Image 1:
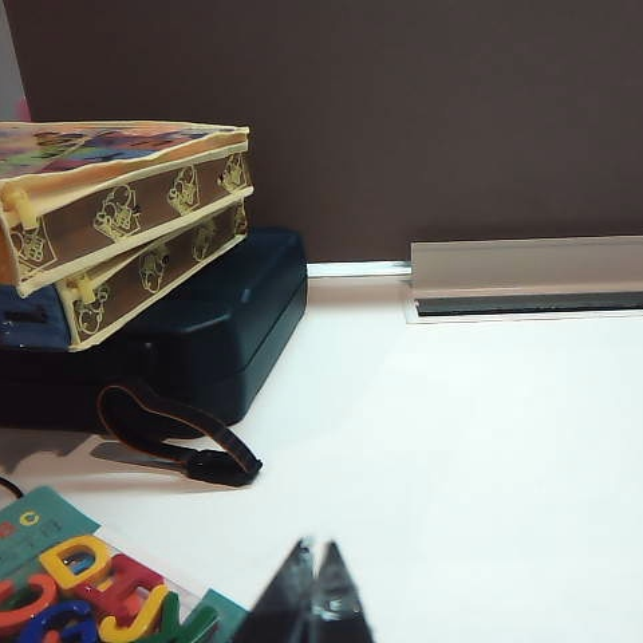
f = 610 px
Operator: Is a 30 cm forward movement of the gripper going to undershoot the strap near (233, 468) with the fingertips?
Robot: No.
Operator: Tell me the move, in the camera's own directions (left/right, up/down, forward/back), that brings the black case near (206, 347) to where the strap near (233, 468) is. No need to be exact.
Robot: Right by 2 cm, down by 8 cm, back by 2 cm.
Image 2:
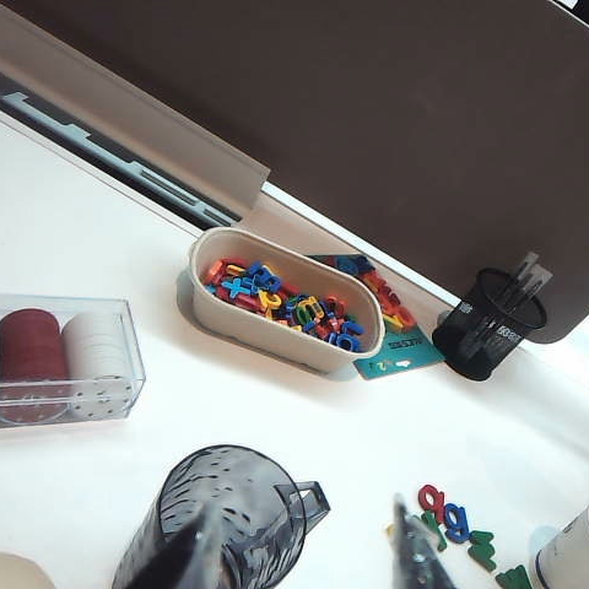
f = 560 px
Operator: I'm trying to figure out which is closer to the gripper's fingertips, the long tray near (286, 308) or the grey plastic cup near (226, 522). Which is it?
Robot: The grey plastic cup.
